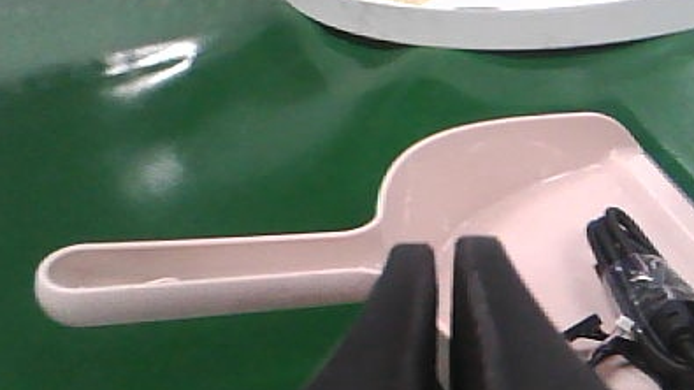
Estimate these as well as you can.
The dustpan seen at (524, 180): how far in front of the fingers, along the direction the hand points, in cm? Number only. 31.2
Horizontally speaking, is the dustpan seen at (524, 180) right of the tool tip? Yep.
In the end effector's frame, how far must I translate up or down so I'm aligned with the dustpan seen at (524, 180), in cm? down: 14.9
